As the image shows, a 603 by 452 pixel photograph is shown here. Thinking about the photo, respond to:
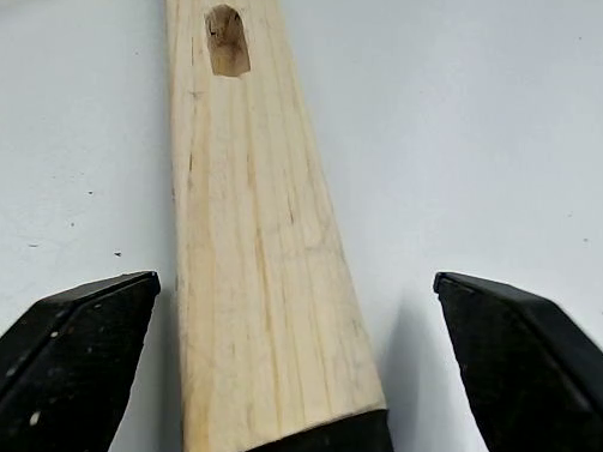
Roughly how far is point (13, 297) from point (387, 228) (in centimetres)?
11.5

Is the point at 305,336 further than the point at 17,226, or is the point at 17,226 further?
the point at 17,226

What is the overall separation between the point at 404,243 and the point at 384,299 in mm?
21

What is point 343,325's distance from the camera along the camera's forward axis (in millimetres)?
77

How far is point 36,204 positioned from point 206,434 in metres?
0.10

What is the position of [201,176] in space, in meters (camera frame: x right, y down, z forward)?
(-0.026, -0.012, 0.095)

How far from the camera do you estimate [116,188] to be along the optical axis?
12.2cm

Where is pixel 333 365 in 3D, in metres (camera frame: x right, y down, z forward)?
(0.007, 0.028, 0.072)

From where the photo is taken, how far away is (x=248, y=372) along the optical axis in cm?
7.1

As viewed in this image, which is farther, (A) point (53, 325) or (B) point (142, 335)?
(B) point (142, 335)

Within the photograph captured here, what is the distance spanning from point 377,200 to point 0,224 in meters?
0.12

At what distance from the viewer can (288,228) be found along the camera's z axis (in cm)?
8.6

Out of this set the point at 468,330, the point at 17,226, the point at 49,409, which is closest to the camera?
the point at 49,409

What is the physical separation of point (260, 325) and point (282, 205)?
0.03m

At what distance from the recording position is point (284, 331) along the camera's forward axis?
0.07 meters

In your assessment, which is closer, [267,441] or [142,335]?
[267,441]

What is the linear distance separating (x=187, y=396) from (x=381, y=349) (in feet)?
0.18

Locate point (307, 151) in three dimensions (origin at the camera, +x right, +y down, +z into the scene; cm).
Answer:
(0.2, -2.0, 10.1)

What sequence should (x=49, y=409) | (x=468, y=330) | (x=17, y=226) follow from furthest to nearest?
1. (x=17, y=226)
2. (x=468, y=330)
3. (x=49, y=409)

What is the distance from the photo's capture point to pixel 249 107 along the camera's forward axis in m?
0.11

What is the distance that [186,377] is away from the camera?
0.241 ft

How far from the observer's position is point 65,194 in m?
0.12

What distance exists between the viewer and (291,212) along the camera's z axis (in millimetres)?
88
